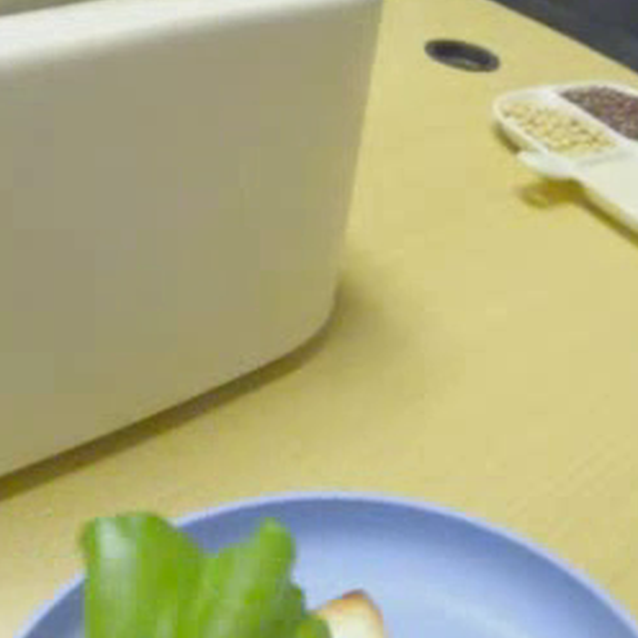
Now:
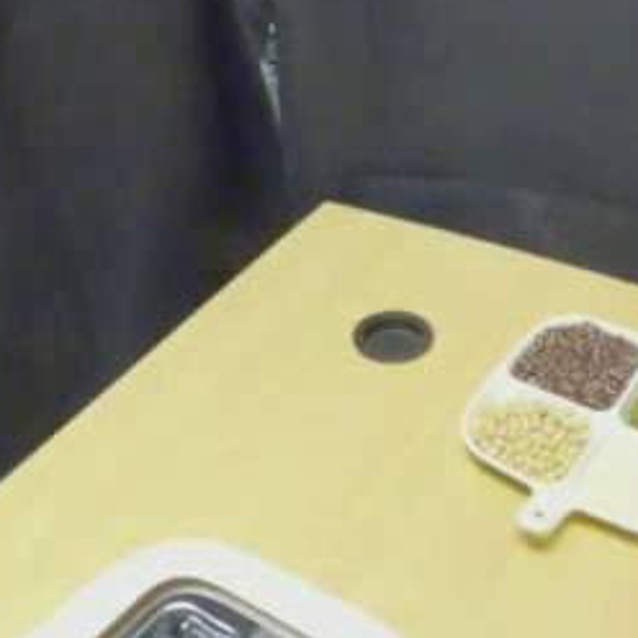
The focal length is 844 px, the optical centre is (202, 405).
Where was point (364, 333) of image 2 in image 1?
[438, 48]
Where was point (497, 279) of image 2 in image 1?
[574, 56]
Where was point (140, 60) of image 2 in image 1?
out of view
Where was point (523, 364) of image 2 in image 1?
[572, 93]
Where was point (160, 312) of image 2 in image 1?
hidden
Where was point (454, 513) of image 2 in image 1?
[452, 162]
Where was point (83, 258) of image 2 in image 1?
out of view
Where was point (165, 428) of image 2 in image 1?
hidden
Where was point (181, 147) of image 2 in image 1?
out of view
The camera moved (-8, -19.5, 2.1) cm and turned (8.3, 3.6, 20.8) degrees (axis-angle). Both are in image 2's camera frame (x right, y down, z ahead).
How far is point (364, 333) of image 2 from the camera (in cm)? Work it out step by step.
Same point in image 1: (438, 48)
Lens distortion: too large to triangulate
Estimated depth ≈ 58.3 cm
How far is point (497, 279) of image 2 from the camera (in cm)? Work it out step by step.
Same point in image 1: (574, 56)
Lens distortion: too large to triangulate
Estimated depth ≈ 60.4 cm
